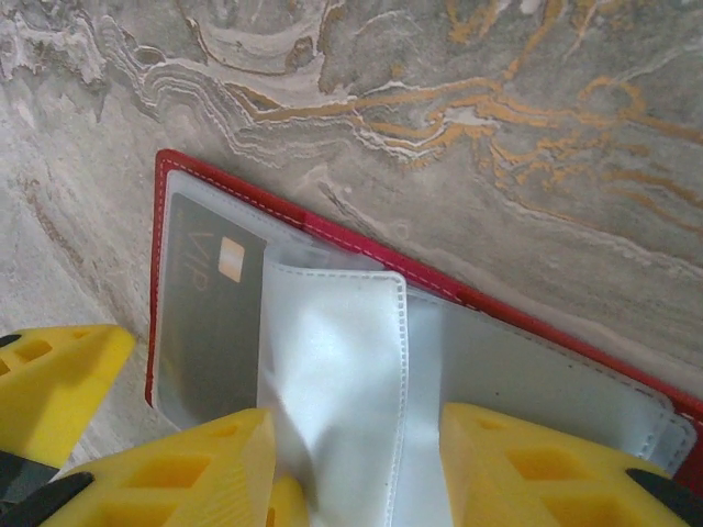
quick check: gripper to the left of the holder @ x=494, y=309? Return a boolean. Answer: true
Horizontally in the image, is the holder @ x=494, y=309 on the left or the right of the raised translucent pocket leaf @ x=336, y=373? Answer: right
